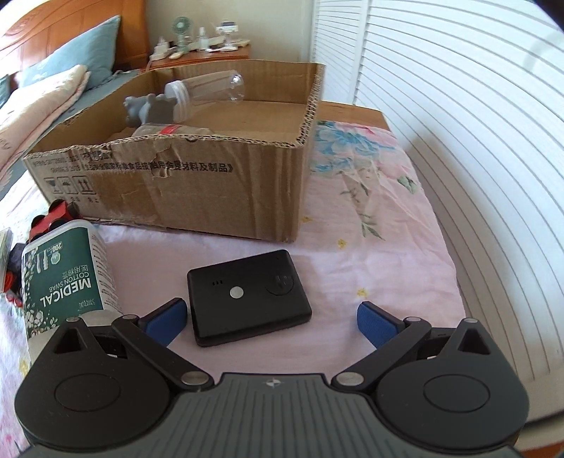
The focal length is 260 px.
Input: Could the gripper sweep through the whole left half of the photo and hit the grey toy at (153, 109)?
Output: yes
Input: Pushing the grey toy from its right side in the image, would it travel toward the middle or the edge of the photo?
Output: the edge
